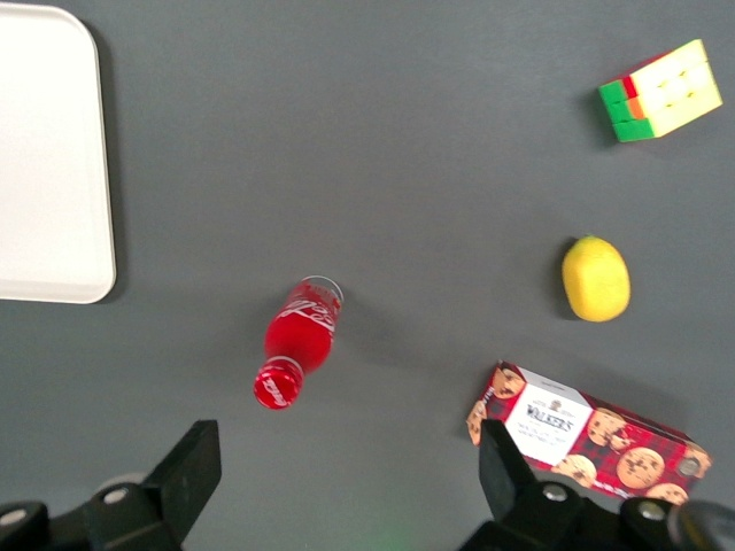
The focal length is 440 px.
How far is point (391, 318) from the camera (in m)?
0.456
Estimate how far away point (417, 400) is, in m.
0.479
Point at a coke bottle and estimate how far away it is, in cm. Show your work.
Location: (294, 344)
Edge pixels: (268, 328), (326, 357)
Apparent size = sqrt((326 - 268)^2 + (357 - 328)^2) = 65 px
True size: about 5.0 cm
Depth = focal length * true size / apparent size = 440 * 5.0 / 65 = 33.8 cm
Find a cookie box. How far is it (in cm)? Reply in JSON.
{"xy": [587, 433], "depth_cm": 44.6}
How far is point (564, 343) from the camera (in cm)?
46.4
